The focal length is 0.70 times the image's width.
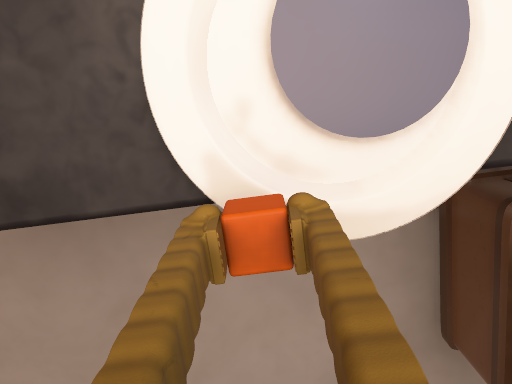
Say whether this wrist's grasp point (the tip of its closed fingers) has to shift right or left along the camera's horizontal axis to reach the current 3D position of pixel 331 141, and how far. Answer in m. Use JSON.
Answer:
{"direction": "right", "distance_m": 0.062}

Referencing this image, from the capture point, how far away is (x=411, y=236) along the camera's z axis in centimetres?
116.7

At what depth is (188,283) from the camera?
0.486 ft

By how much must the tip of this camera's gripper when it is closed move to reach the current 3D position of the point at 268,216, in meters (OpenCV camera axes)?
(0.006, -0.011, -0.021)

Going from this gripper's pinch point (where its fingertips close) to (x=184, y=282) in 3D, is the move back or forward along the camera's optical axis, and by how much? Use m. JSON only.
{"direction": "back", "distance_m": 0.086}

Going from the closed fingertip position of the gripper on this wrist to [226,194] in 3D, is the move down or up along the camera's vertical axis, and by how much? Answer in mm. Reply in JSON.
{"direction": "up", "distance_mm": 23}

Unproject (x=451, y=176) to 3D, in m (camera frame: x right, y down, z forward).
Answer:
(0.163, -0.013, 0.301)

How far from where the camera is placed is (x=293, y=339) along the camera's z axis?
1.257 m

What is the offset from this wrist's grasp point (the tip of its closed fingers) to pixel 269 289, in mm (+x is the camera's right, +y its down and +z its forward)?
(44, 301, 979)

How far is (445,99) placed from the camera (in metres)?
0.295

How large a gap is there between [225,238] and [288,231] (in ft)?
0.123

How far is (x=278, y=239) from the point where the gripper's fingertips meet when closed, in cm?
2.2

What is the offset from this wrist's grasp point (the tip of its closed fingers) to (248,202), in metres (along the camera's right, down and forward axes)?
(-0.006, -0.019, 0.001)

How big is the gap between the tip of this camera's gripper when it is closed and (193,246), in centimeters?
5.9

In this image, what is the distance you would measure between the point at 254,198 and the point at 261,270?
0.049m

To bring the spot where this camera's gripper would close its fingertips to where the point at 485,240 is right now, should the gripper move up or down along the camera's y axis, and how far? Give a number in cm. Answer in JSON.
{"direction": "down", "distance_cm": 9.5}

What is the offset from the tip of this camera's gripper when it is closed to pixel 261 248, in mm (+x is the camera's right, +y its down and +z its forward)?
(2, 8, -17)

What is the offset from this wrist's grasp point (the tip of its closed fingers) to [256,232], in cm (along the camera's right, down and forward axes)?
(-0.1, -0.2, -1.9)

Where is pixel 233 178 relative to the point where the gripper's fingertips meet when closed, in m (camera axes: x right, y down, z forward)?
(-0.020, -0.037, 0.070)

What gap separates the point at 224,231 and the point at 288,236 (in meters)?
0.038
